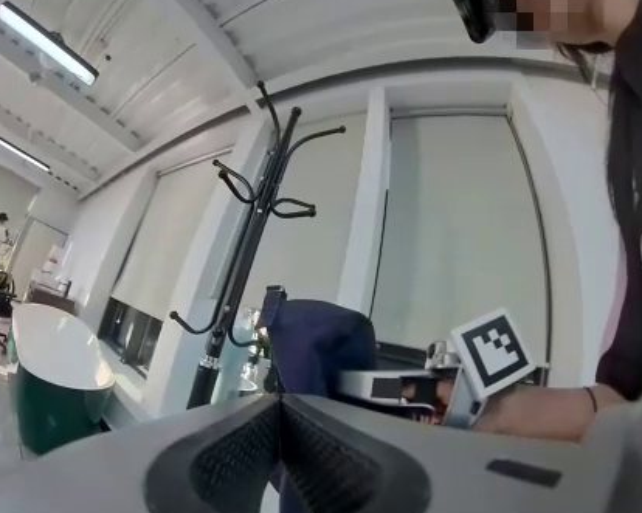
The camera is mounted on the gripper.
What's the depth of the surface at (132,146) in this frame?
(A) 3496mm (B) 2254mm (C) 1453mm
(B) 2254mm

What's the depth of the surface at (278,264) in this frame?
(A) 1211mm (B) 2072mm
(A) 1211mm

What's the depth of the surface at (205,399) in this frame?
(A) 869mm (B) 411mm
(B) 411mm

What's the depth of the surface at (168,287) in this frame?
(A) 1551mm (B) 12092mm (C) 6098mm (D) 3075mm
(A) 1551mm

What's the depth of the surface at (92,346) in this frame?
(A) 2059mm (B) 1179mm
(B) 1179mm

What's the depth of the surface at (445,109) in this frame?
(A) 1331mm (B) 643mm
(A) 1331mm

